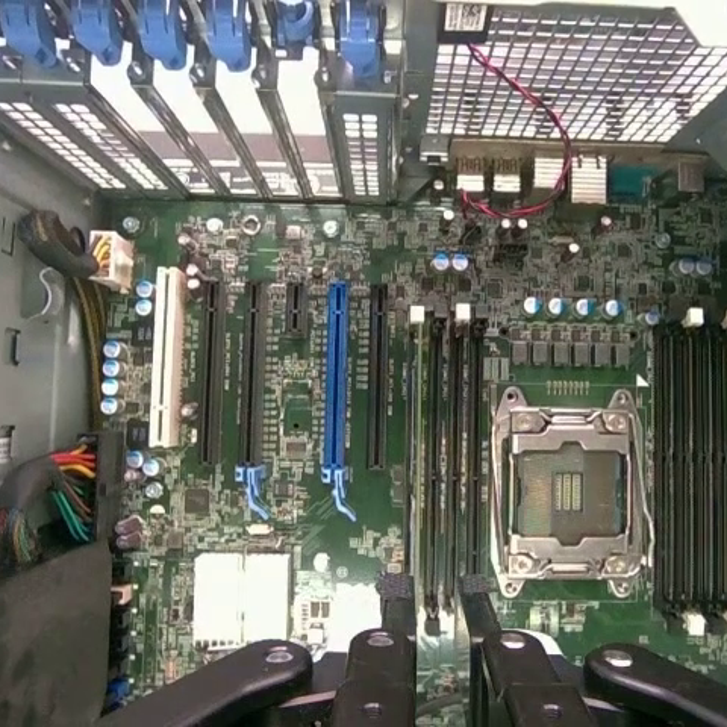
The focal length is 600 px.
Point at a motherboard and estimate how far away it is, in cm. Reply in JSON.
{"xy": [430, 393], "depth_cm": 30.0}
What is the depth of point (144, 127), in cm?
22.8
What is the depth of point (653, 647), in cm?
29.8
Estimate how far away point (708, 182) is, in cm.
31.3
